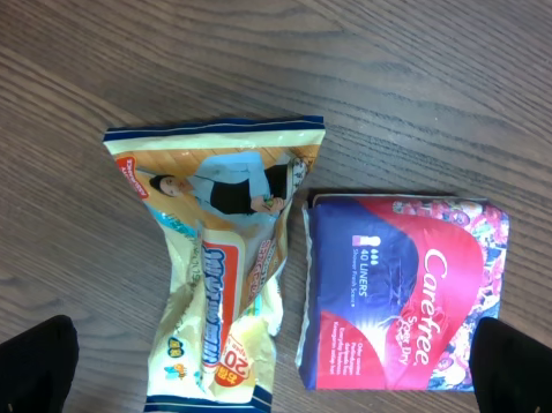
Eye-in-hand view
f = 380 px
the purple pack z-depth: 9.1 inches
width across the purple pack: 4.7 inches
the yellow snack bag near (221, 263) to the purple pack near (404, 291) dist: 4.5 inches
the yellow snack bag z-depth: 8.3 inches
